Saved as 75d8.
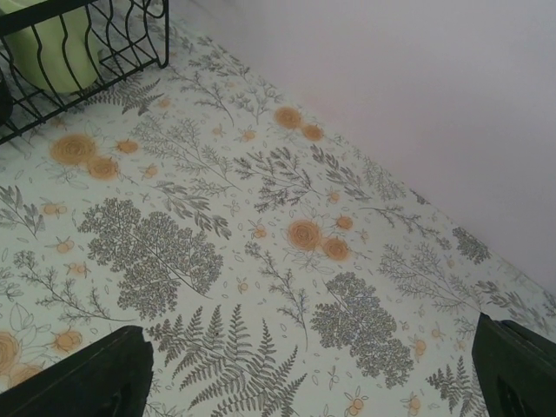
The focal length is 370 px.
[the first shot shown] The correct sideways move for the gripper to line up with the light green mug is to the left.
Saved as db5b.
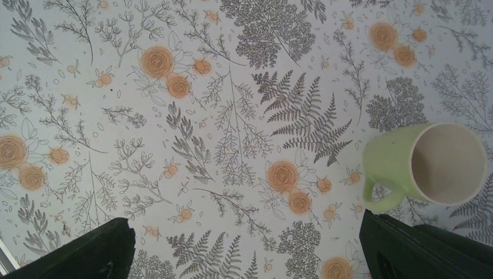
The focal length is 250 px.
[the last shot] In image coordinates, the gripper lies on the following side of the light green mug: left.
